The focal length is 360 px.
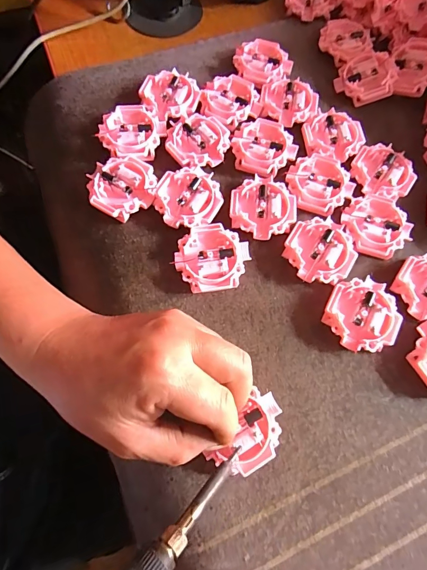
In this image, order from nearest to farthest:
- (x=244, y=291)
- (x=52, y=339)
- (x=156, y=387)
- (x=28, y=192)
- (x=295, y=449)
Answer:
(x=156, y=387)
(x=52, y=339)
(x=295, y=449)
(x=244, y=291)
(x=28, y=192)

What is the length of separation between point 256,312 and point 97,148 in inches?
7.60

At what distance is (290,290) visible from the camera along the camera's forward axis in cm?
27.8

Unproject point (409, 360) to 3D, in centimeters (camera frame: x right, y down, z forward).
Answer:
(14.3, 5.5, 26.0)

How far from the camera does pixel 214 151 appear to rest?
0.988ft

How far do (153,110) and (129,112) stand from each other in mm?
21

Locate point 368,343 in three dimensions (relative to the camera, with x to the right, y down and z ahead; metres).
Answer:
(0.110, 0.042, 0.254)

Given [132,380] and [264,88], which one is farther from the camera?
[264,88]

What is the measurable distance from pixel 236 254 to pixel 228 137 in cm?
11.1

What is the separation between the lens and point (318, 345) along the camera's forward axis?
0.27 meters

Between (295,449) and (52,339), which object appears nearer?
(52,339)

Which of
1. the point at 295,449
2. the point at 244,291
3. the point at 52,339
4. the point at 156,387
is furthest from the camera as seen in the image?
the point at 244,291

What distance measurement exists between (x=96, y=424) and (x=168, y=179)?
0.613 feet

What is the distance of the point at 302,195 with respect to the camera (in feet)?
0.94

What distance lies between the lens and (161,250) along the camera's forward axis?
282 millimetres

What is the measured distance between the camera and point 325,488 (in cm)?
23.7

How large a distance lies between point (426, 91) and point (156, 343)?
0.34 m

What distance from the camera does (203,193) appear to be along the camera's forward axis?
0.28 meters

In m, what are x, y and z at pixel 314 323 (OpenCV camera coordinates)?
(0.076, 0.029, 0.271)

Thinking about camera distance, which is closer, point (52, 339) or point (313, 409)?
point (52, 339)

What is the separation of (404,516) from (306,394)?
0.310 feet

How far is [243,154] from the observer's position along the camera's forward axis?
298mm

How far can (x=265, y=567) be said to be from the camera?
8.75 inches
